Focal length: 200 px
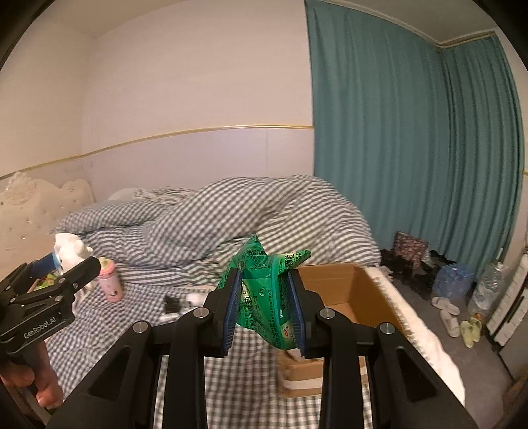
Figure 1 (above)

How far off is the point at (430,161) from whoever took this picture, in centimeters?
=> The distance between the camera and the point at (430,161) comes out to 140.4 centimeters.
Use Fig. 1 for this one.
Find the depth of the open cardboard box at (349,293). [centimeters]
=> From where the picture was taken, the open cardboard box at (349,293) is about 51.2 centimeters away.
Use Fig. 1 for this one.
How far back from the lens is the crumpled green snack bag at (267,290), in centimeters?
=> In camera coordinates, the crumpled green snack bag at (267,290) has a depth of 10.7 centimeters.
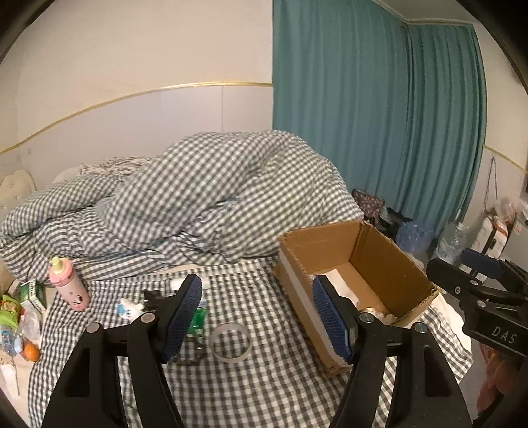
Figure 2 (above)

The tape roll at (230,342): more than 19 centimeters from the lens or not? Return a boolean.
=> True
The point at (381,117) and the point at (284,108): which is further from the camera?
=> Measured from the camera, the farther of the point at (381,117) and the point at (284,108) is the point at (381,117).
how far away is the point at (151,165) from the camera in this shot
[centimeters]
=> The scene depth at the point at (151,165) is 43.4 centimeters.
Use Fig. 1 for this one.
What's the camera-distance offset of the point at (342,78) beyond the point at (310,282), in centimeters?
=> The camera's distance to the point at (342,78) is greater than its distance to the point at (310,282) by 68.9 centimeters.
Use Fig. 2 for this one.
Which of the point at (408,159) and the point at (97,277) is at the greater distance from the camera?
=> Of the point at (408,159) and the point at (97,277), the more remote from the camera is the point at (408,159).
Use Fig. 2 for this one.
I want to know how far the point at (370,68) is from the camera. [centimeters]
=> Measured from the camera, the point at (370,68) is 116.7 centimeters away.
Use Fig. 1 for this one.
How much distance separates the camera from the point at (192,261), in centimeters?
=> From where the picture was taken, the point at (192,261) is about 65.1 centimeters away.
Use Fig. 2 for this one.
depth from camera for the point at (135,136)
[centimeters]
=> Looking through the camera, the point at (135,136) is about 103.4 centimeters away.
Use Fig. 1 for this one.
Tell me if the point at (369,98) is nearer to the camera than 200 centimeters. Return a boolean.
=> True
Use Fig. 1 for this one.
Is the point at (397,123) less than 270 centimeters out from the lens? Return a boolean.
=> True
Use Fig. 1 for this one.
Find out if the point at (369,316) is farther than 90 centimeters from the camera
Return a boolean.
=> False
